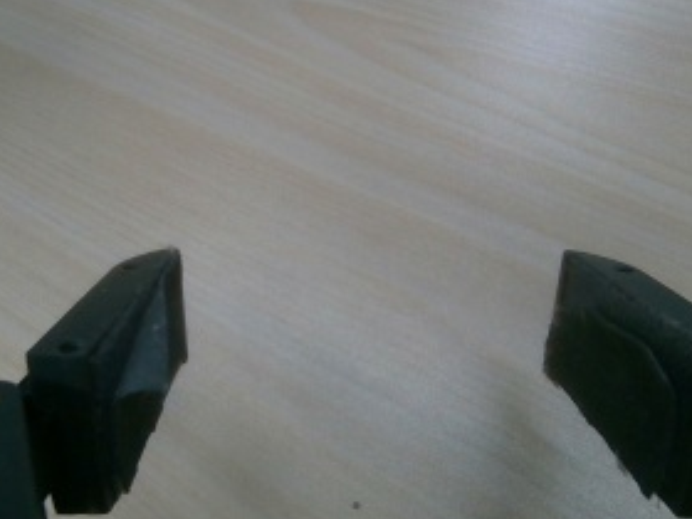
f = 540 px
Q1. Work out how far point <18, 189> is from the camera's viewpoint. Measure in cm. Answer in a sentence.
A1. The camera sees point <18, 189> at a depth of 16.1 cm.

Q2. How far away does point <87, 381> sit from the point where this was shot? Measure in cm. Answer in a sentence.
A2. The distance between the lens and point <87, 381> is 6.2 cm.

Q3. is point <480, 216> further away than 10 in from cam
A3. Nope.

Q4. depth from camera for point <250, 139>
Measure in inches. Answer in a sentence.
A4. From the lens, point <250, 139> is about 6.5 in away.

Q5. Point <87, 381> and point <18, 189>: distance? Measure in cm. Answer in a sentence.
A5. As the crow flies, point <87, 381> to point <18, 189> is 12.7 cm.

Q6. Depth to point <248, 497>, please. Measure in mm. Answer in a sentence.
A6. The range from the camera to point <248, 497> is 117 mm.

